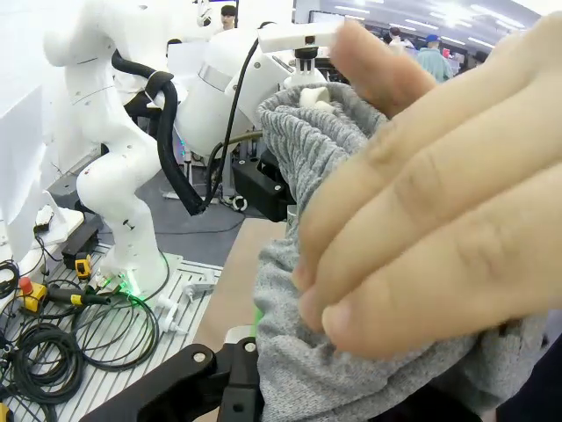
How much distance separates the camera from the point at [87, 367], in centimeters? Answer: Estimated at 59.1 centimeters.
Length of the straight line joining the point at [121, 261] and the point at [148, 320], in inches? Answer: Close to 6.6 inches.
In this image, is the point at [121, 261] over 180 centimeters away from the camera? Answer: no
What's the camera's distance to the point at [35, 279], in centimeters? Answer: About 73.2 centimeters.
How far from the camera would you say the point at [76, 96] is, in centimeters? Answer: Estimated at 54.9 centimeters.
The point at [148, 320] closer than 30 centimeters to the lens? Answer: no
